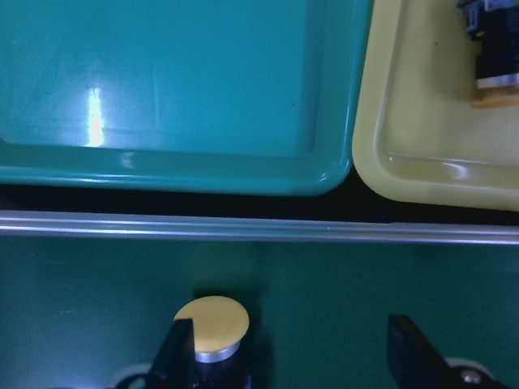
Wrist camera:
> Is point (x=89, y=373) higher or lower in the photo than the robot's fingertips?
lower
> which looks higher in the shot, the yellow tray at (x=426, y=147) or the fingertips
the yellow tray at (x=426, y=147)
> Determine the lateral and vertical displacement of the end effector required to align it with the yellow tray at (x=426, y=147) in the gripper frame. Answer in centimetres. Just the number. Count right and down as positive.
9.8, -7.8
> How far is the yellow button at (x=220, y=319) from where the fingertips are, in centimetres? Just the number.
4.7
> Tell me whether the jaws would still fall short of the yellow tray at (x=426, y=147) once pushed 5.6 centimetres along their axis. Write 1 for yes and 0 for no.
1
